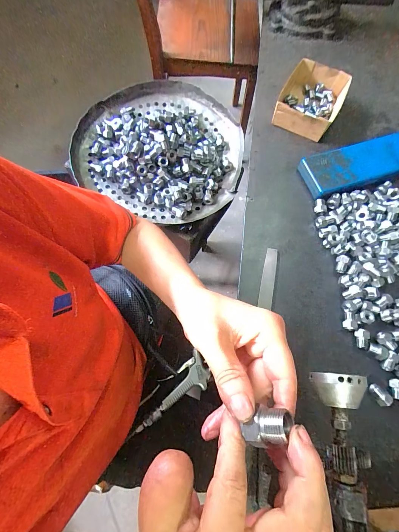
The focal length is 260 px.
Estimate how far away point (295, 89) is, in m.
0.567
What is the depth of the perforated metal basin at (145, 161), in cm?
60.1
